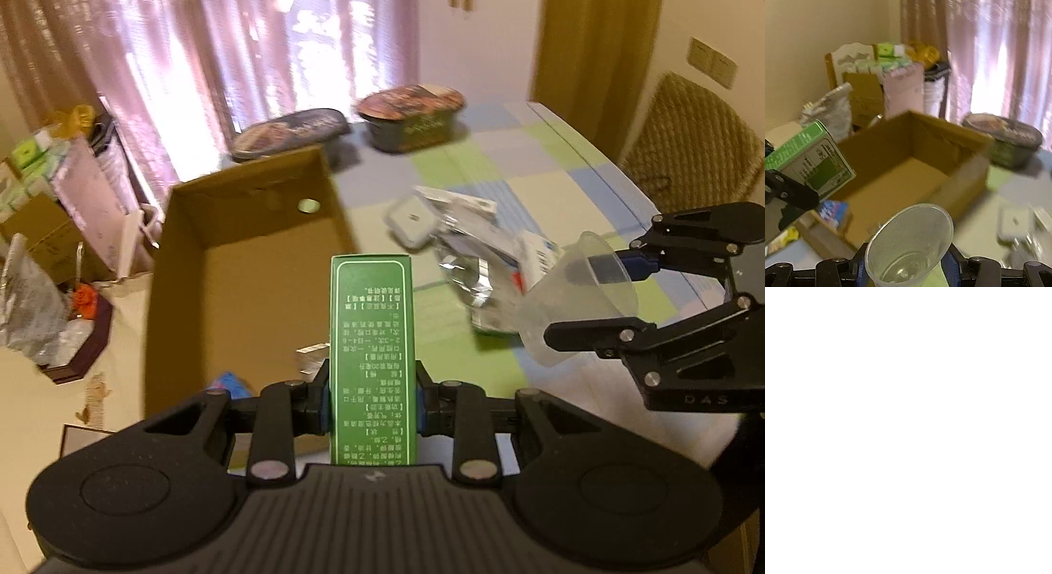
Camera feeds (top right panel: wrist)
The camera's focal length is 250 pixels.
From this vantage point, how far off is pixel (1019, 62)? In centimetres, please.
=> ~137.6 cm.
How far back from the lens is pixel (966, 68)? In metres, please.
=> ~1.662 m.
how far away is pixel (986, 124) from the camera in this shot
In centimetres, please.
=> ~60.3 cm.
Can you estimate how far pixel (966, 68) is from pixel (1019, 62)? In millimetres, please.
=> ~389 mm.
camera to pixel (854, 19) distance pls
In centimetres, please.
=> ~175.8 cm.
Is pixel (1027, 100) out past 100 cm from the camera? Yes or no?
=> Yes.
